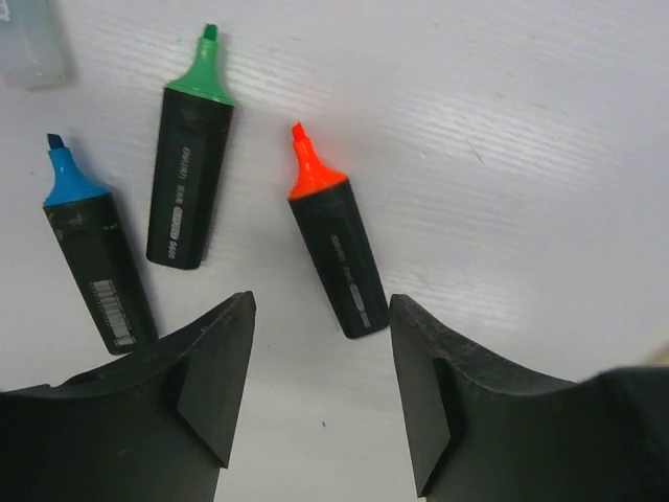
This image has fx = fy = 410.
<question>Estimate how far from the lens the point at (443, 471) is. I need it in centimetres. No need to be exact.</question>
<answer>It's 8 centimetres away.</answer>
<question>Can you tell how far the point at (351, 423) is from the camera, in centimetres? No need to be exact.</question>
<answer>22 centimetres.</answer>
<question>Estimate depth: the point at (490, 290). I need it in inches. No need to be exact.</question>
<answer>Close to 8 inches.</answer>
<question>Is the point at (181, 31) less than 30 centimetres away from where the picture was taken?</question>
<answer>Yes.</answer>
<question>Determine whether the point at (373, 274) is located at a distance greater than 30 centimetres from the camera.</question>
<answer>No.</answer>
